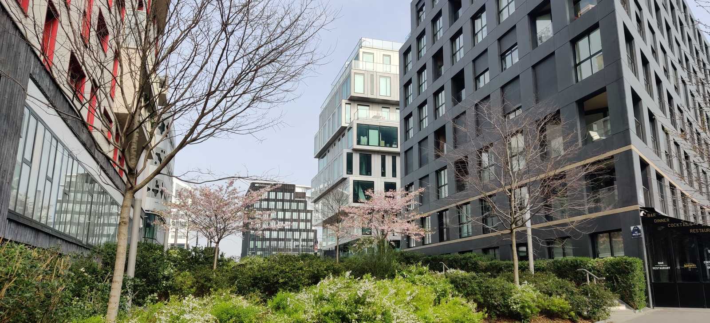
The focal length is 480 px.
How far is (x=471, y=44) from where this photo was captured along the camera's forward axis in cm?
3300

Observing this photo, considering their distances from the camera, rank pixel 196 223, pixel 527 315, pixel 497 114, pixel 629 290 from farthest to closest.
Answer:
1. pixel 196 223
2. pixel 497 114
3. pixel 629 290
4. pixel 527 315

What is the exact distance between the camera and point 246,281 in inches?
529

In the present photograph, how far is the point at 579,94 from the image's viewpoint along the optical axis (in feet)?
72.8

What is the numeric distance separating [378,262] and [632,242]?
10.6m

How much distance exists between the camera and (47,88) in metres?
13.6

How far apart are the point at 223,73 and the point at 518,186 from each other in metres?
11.8

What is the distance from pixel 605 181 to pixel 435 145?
15.9 meters

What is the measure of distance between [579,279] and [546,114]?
267 inches

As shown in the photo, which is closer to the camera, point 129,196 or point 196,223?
point 129,196

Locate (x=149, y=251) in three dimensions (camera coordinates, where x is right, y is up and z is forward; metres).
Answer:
(-6.69, -2.94, 15.80)

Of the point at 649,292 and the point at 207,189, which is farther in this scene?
the point at 207,189

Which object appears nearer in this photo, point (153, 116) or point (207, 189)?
point (153, 116)

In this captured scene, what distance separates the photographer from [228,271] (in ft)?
52.0

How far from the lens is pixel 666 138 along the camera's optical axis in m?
24.4

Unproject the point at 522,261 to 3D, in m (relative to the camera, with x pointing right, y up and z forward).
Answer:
(7.42, -4.43, 21.41)

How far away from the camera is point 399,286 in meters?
9.81

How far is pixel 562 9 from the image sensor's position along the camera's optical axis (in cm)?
2433

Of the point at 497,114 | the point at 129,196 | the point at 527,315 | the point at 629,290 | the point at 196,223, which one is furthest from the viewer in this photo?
the point at 196,223

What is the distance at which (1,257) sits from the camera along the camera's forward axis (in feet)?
19.8

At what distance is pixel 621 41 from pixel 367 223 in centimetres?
2339

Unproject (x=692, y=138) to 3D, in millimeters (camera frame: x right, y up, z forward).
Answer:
(7982, 546, 11461)

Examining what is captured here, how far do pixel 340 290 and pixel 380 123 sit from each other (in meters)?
50.2
